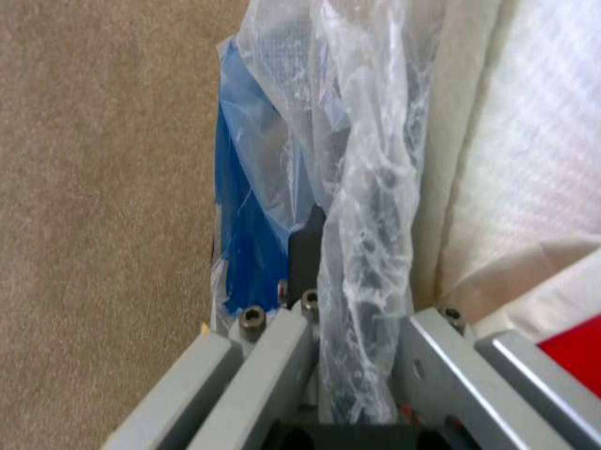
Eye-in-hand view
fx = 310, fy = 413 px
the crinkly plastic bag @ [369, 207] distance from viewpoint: 9.1 cm.
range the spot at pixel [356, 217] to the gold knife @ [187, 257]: No gold knife visible.
